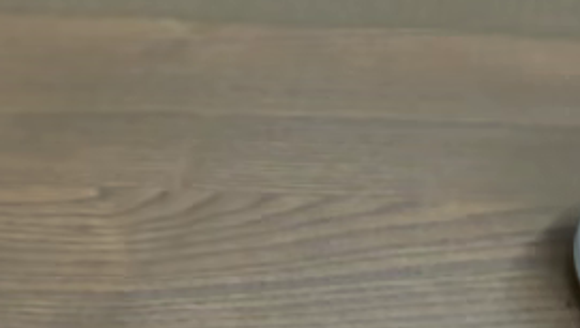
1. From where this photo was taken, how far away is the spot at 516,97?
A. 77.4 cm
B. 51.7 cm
B
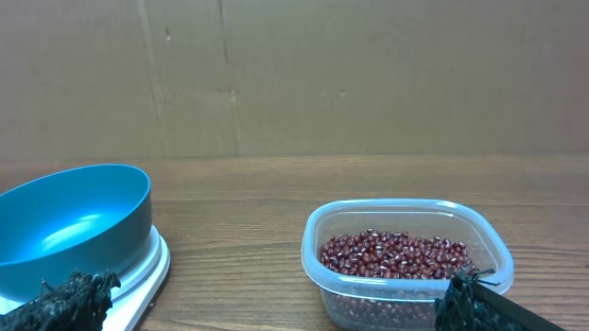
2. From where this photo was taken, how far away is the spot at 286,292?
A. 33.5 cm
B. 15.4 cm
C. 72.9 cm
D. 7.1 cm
A
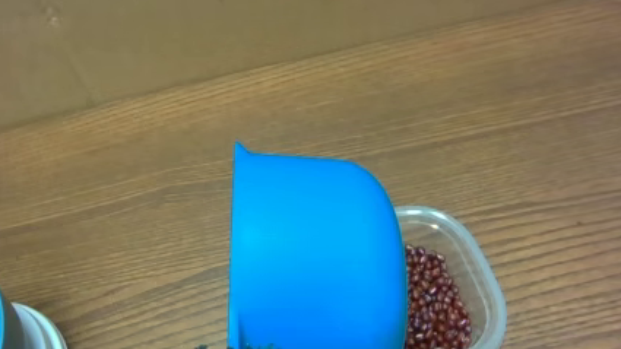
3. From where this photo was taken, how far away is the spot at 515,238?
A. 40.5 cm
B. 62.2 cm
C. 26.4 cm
A
